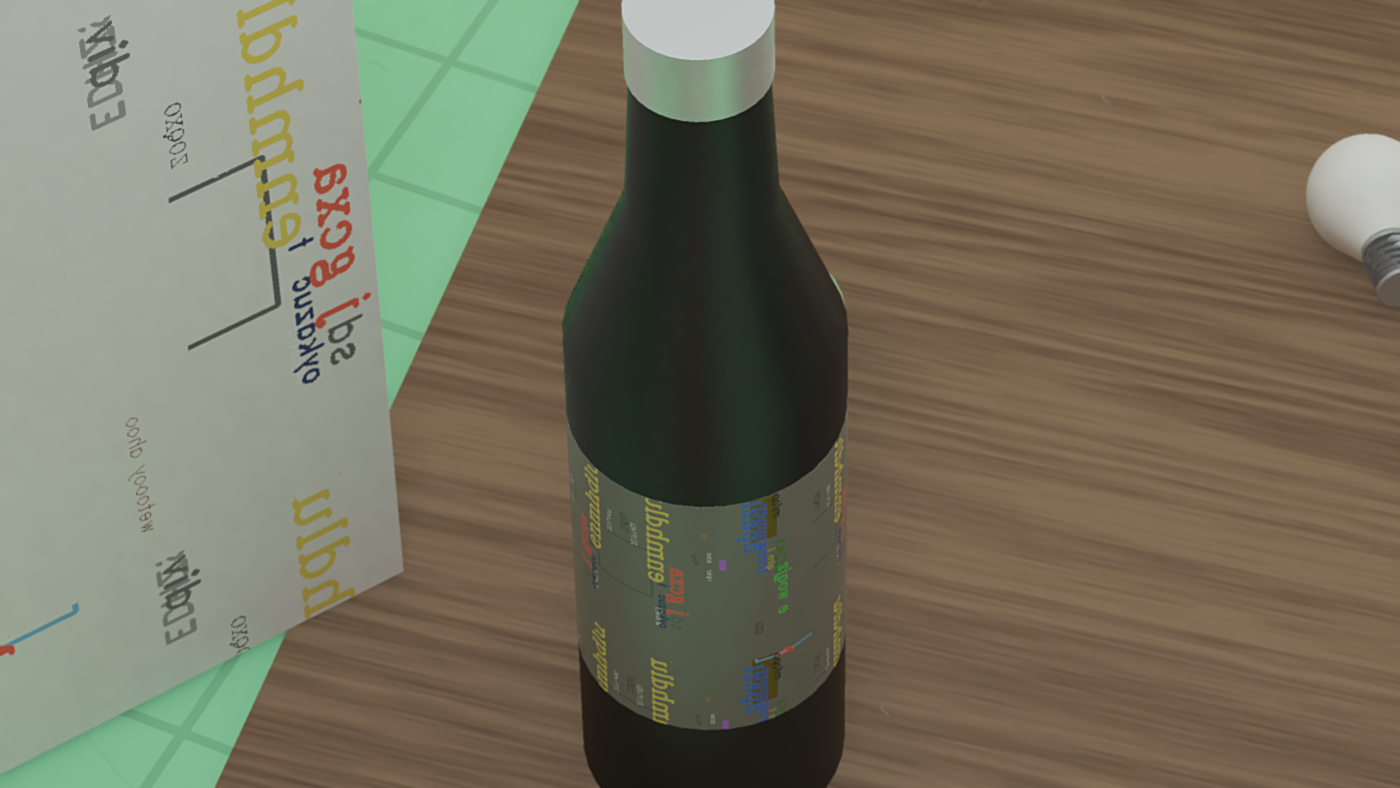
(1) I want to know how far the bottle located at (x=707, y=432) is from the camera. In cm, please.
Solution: 107.3 cm.
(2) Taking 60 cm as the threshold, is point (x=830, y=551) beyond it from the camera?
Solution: Yes.
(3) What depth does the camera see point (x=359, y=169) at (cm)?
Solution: 112.7 cm.
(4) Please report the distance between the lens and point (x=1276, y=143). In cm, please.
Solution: 132.0 cm.
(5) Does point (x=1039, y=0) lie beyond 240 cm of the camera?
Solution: No.
